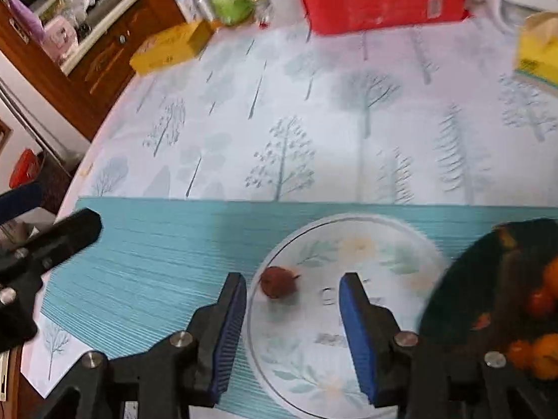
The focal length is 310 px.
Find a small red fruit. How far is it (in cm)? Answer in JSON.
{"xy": [277, 282], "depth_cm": 26.1}
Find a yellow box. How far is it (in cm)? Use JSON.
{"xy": [171, 49], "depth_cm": 55.0}
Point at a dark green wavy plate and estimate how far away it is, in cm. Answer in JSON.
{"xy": [456, 292], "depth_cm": 21.4}
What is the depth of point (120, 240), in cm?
37.7
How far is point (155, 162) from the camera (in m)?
0.432
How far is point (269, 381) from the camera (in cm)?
24.2
